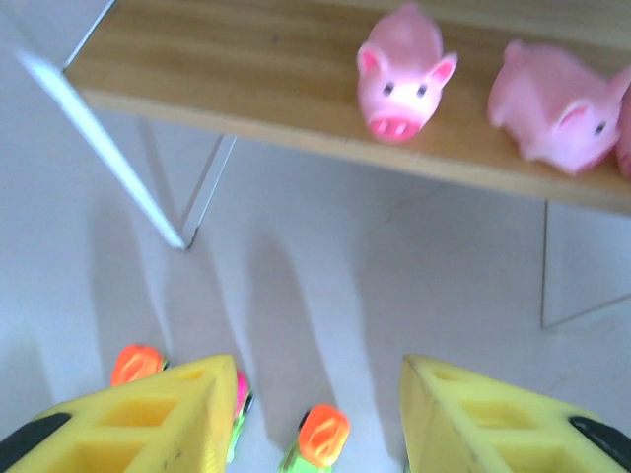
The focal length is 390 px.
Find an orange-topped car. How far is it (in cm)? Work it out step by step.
Pixel: (314, 452)
Endpoints: (298, 436), (338, 455)
Apparent size = sqrt((338 - 298)^2 + (455 - 436)^2) = 44 px
Real size ≈ 2.5 cm
Depth = focal length * real size / apparent size = 390 * 2.5 / 44 = 22.2 cm
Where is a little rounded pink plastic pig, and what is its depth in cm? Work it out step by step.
Pixel: (404, 68)
Endpoints: (362, 114), (440, 31)
Apparent size = sqrt((440 - 362)^2 + (114 - 31)^2) = 114 px
Real size ≈ 4.0 cm
Depth = focal length * real size / apparent size = 390 * 4.0 / 114 = 13.7 cm
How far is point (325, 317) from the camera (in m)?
0.28
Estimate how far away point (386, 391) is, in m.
0.26
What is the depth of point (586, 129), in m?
0.12
